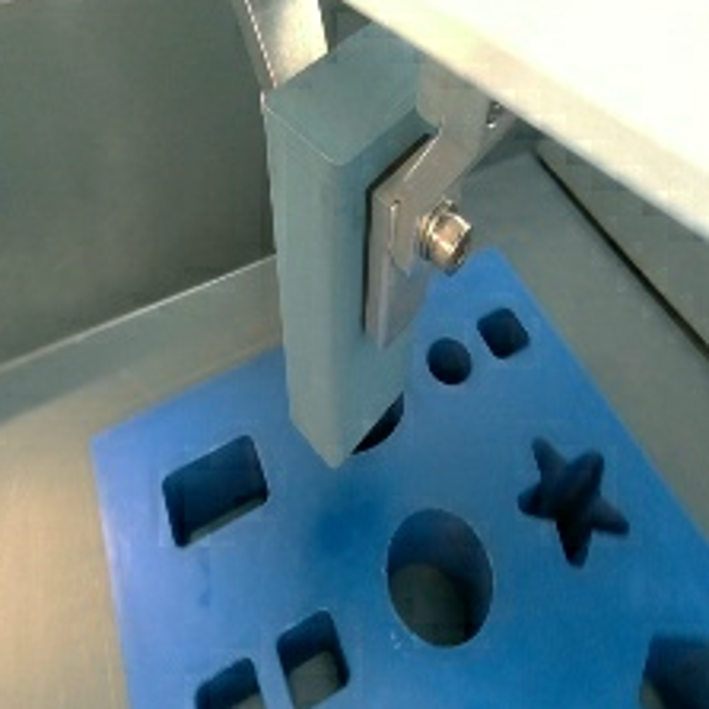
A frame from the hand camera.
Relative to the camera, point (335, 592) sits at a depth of 0.197 meters.
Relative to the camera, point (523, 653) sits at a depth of 0.189 meters.
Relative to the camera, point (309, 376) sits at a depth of 0.163 meters.
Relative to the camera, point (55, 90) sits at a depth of 0.258 meters.
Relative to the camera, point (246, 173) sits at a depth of 0.322 meters.
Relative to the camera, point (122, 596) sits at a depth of 0.192 meters.
